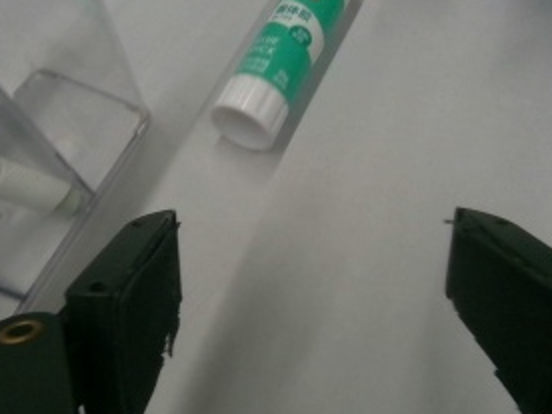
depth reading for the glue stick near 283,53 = 15 cm
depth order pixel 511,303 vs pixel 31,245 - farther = pixel 31,245
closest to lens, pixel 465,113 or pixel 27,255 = pixel 27,255
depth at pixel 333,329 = 14 cm
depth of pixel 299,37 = 16 cm
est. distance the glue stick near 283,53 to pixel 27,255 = 11 cm
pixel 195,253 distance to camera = 15 cm
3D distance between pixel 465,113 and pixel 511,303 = 12 cm
